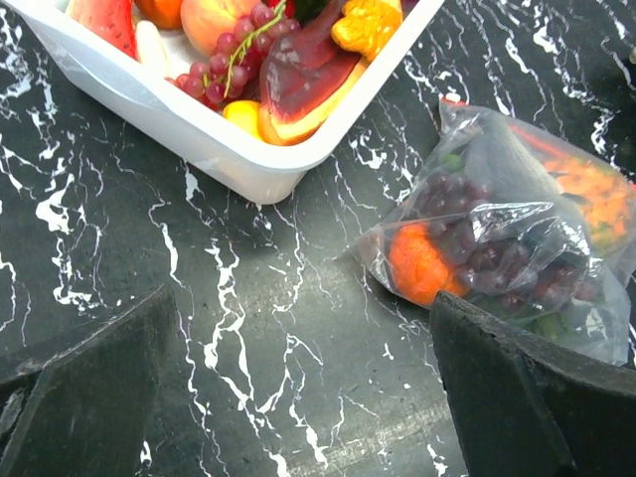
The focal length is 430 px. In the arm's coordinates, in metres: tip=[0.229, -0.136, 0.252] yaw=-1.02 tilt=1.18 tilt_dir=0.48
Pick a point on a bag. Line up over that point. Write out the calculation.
Bag: at (520, 229)
Where the gripper would land: (257, 345)
Offset right in the picture ≈ 0.187 m
Offset up in the picture ≈ 0.080 m
Picture right, in the arm's axes = (cos(yaw), sin(yaw)) = (cos(-1.02), sin(-1.02)) = (0.523, -0.852)
Picture up, in the arm's axes = (-sin(yaw), cos(yaw)) = (0.852, 0.523)
Move = offset right × picture right + offset up × picture up = 0.187 × (0.523, -0.852) + 0.080 × (0.852, 0.523) = (0.166, -0.117) m
Goal = tip + move = (0.229, -0.136) + (0.166, -0.117) = (0.395, -0.253) m
Length of the move = √(0.166² + (-0.117)²) = 0.203 m
Already lined up (within 0.02 m)? 0.203 ≥ 0.02, so no
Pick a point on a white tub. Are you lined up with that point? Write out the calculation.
White tub: at (113, 75)
Where the gripper would land: (257, 345)
Offset right in the picture ≈ -0.113 m
Offset up in the picture ≈ 0.171 m
Picture right, in the arm's axes = (cos(yaw), sin(yaw)) = (cos(-1.02), sin(-1.02)) = (0.523, -0.852)
Picture up, in the arm's axes = (-sin(yaw), cos(yaw)) = (0.852, 0.523)
Move = offset right × picture right + offset up × picture up = -0.113 × (0.523, -0.852) + 0.171 × (0.852, 0.523) = (0.087, 0.186) m
Goal = tip + move = (0.229, -0.136) + (0.087, 0.186) = (0.316, 0.050) m
Length of the move = √(0.087² + 0.186²) = 0.205 m
Lined up (within 0.02 m)? 0.205 ≥ 0.02, so no
